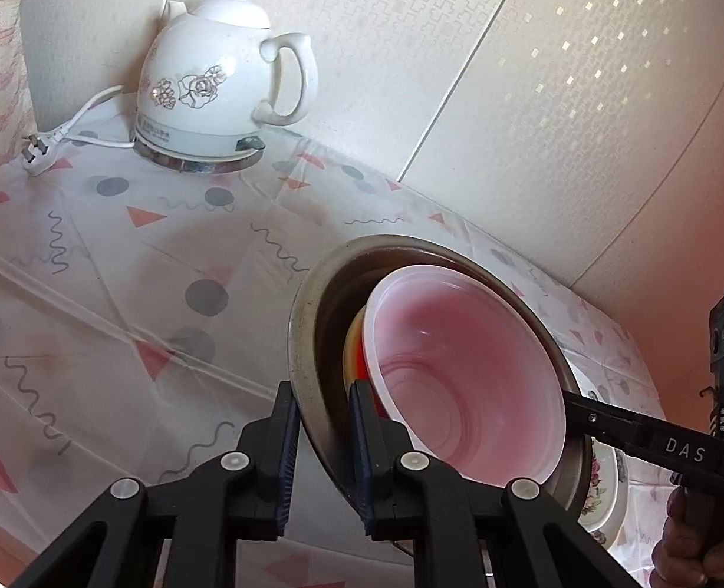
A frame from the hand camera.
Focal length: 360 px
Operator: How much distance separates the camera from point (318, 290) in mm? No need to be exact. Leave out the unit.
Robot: 146
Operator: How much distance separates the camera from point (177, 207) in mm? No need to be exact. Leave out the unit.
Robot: 273
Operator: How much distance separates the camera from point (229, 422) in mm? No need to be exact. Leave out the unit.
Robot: 184
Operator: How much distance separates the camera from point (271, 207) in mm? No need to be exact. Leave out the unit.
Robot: 325
